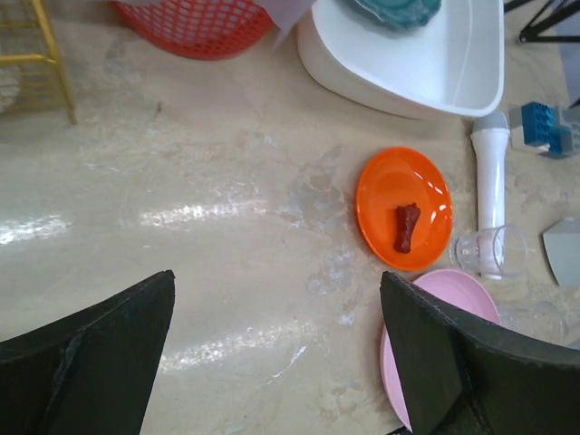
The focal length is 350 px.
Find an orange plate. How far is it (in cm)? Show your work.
Position in the image: (383, 193)
Edge pixels: (404, 148), (404, 270)
Size in the image = 270 − 148 = 122 px
Physical size ≈ 15.1 cm
Distance from the camera = focal length × physical size / size in the image = 350 × 15.1 / 122 = 43.3 cm
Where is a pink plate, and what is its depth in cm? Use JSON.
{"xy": [459, 288], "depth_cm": 46.0}
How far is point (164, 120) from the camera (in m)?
0.337
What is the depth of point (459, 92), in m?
0.486
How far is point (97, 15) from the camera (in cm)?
32.2
